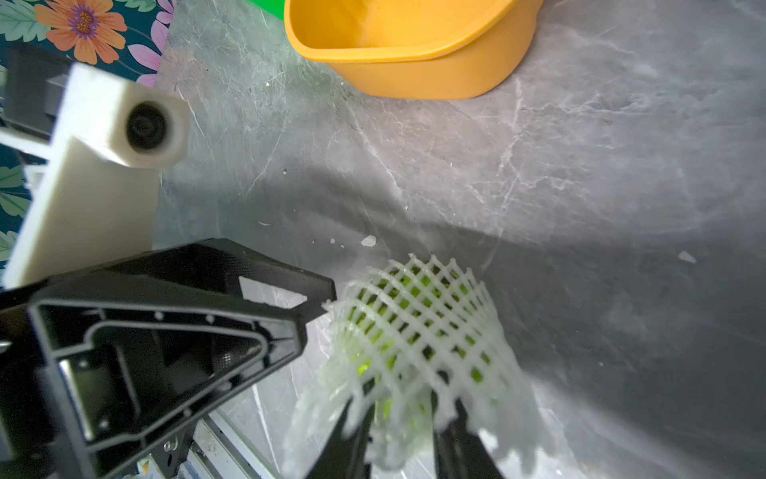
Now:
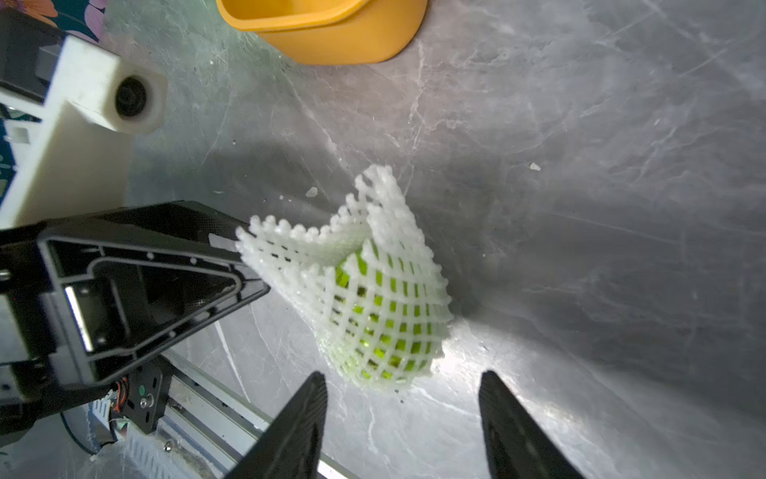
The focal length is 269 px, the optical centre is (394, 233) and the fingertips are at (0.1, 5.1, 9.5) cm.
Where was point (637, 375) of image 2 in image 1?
out of view
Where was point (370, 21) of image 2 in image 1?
[464, 59]
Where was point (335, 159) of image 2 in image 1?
[400, 206]
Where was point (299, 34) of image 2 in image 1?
[374, 68]
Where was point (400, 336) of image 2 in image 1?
out of view
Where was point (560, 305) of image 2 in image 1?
[728, 463]
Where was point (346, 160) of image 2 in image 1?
[414, 210]
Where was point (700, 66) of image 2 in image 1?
out of view
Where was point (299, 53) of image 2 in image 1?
[367, 84]
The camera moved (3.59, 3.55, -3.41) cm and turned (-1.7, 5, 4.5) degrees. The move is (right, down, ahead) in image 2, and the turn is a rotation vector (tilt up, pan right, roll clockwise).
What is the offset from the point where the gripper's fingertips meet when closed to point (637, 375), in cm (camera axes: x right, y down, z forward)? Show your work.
Match in image 1: out of view, so can't triangulate
Estimated depth: about 14.4 cm
Right of the camera: about 13.0 cm
Down from the camera: about 7.1 cm
From the fingertips = (right, down, depth) - fingertips = (13.0, 7.1, 14.4) - (0.1, 5.1, 9.5) = (12.9, 2.0, 4.9) cm
Would the fingertips close on that exact spot? no
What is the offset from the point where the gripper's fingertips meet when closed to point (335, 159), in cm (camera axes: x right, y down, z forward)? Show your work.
Match in image 1: (400, 206)
Lens distortion: small
Without the rotation = (400, 206) rotated by (1.7, -5, -4.5) degrees = (374, 198)
Parallax in x = 374 - 335 = 39 px
Pixels from centre = 374 - 394 = -20 px
Depth = (focal length * move right - pixels from centre * move ahead) / parallax = (269 * 3.59 - (-20) * (-3.41)) / 39 = (965.71 - 68.2) / 39 = 897.51 / 39 = 23.0 cm
Right of the camera: about -5.0 cm
Down from the camera: about -6.0 cm
From the fingertips = (right, down, depth) - fingertips = (-5.0, -6.0, 23.0) - (0.1, 5.1, 9.5) = (-5.1, -11.1, 13.5) cm
Would the fingertips close on that exact spot? no
